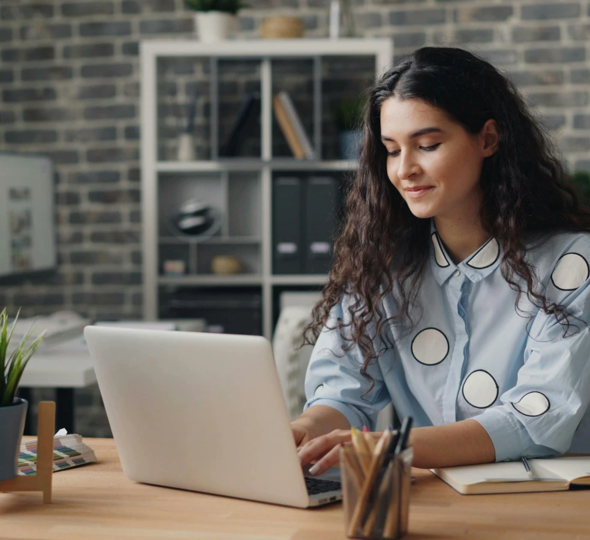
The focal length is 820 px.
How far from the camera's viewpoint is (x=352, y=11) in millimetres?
3650

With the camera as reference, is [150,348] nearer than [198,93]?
Yes

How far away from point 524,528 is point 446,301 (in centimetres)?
61

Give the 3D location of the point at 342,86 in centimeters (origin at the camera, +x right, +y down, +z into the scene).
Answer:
(20, -79, 353)

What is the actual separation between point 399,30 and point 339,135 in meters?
0.56

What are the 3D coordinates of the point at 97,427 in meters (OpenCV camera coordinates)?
(-0.92, 0.73, 3.82)

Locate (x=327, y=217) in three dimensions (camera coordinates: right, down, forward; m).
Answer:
(0.13, -0.21, 3.34)

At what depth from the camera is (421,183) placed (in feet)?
4.68

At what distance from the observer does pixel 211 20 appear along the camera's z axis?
3.37 m

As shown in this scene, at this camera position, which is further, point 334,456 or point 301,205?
point 301,205

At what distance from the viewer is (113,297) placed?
3.80 metres

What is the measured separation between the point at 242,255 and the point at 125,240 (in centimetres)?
56

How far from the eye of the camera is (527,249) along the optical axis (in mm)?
1428

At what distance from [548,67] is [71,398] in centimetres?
248

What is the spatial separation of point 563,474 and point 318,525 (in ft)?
1.23

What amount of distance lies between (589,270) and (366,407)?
0.46m

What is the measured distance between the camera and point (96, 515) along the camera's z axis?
40.2 inches

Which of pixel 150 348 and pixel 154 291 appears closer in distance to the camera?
pixel 150 348

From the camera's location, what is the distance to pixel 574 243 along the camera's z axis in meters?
1.41

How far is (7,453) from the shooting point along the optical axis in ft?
3.51

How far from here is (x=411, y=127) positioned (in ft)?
4.65
